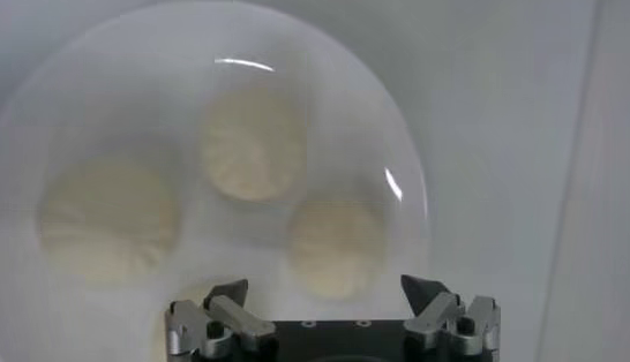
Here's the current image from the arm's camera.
(1) depth of the spot at column 629, row 317
Tell me briefly.
Solution: The spot at column 629, row 317 sits about 0.344 m away.
(2) depth of the baozi at column 335, row 247
Tell me briefly.
Solution: The baozi at column 335, row 247 sits about 0.309 m away.
(3) depth of the spot at column 58, row 74
Tell me briefly.
Solution: The spot at column 58, row 74 sits about 0.229 m away.
(4) depth of the spot at column 463, row 103
Tell me briefly.
Solution: The spot at column 463, row 103 sits about 0.362 m away.
(5) depth of the spot at column 225, row 167
Tell me briefly.
Solution: The spot at column 225, row 167 sits about 0.277 m away.
(6) depth of the spot at column 130, row 233
Tell me briefly.
Solution: The spot at column 130, row 233 sits about 0.252 m away.
(7) Guess how far the spot at column 22, row 138 is from the lens. Tell me briefly.
Solution: The camera is 0.222 m from the spot at column 22, row 138.
